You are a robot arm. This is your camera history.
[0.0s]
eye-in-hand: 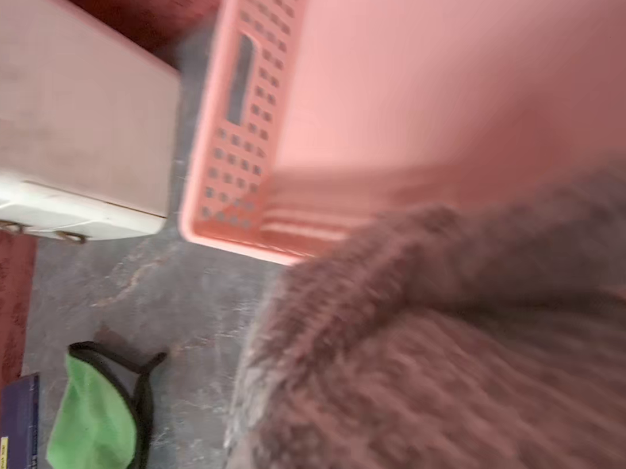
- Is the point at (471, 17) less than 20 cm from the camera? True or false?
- false
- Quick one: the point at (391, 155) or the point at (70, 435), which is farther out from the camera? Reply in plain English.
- The point at (70, 435) is further away.
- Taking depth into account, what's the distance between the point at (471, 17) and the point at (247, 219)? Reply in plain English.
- roughly 21.0 cm
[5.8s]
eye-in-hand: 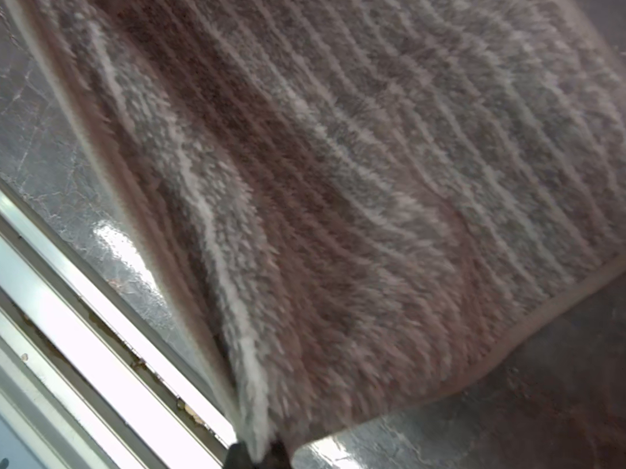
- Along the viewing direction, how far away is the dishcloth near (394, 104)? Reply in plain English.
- 18.2 cm from the camera.
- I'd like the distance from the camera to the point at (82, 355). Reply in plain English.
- 19.1 cm or so.
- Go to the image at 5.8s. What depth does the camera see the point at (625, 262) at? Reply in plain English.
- It's about 18.7 cm away.
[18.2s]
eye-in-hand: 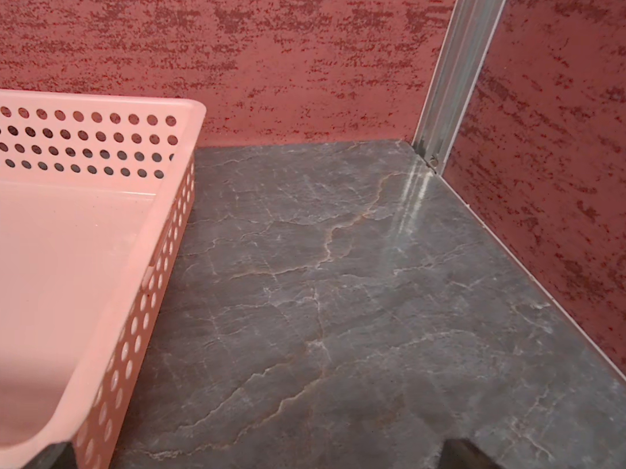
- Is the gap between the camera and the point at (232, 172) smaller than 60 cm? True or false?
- true
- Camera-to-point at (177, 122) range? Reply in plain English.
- The point at (177, 122) sits about 29.5 cm away.
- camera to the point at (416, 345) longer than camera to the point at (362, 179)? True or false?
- false
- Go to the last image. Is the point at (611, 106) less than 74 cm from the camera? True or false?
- true
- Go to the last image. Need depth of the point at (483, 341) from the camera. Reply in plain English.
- Roughly 27.0 cm.
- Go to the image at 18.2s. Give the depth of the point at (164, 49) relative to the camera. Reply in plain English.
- Roughly 37.7 cm.
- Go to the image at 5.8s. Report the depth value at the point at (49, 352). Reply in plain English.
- That's 19.3 cm.
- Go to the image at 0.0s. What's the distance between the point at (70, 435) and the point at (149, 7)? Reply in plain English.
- Best guess: 50.2 cm.
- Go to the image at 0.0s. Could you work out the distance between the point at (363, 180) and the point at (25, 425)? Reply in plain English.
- Around 61.4 cm, point to point.
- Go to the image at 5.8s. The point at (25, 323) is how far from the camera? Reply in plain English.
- It's about 19.4 cm away.
